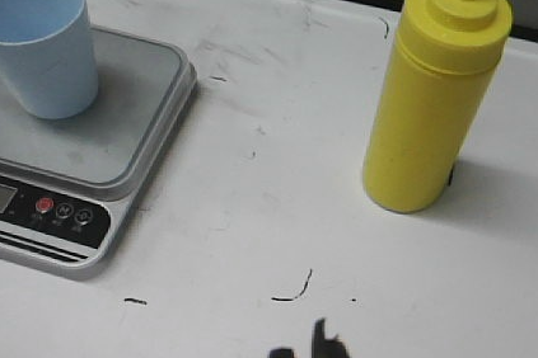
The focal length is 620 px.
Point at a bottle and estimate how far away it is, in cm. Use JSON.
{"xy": [452, 33], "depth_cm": 33.2}
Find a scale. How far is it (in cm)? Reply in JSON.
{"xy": [19, 187], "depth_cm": 43.8}
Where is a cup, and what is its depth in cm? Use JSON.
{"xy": [23, 12], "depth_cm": 42.3}
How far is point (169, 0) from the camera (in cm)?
58.4
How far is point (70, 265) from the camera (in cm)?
41.2
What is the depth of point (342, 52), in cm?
56.1
